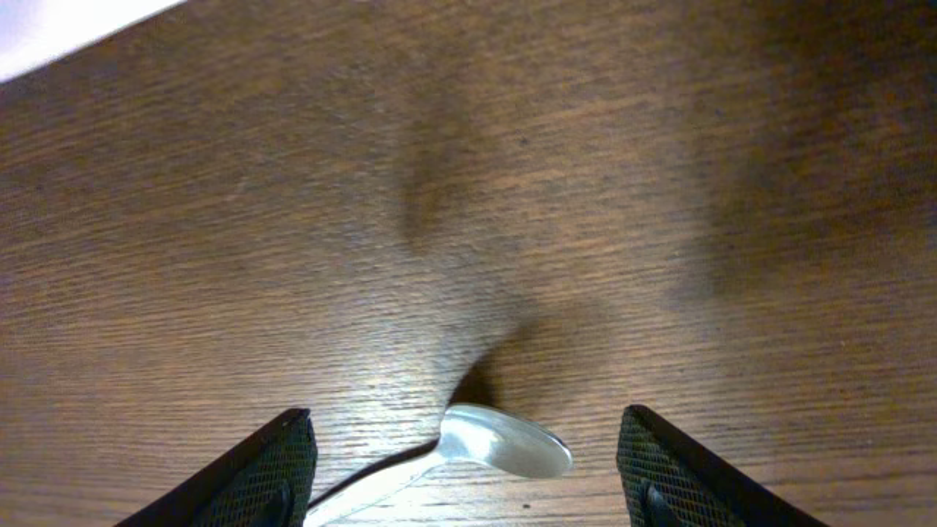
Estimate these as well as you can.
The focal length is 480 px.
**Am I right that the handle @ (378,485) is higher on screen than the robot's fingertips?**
No.

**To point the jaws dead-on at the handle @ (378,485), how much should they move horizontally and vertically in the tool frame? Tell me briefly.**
It's 2.8 centimetres to the left and 5.5 centimetres down.

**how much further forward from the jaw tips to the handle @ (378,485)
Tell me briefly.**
3.2 centimetres in the pointing direction.

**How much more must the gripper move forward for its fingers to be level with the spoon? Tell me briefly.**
The spoon: 2.1 centimetres.

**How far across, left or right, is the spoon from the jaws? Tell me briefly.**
It comes to 0.5 centimetres to the right.

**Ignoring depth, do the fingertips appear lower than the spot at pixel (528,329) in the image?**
Yes.

